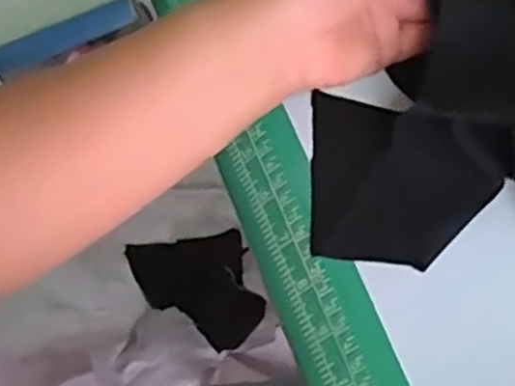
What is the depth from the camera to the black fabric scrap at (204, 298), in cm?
95.7
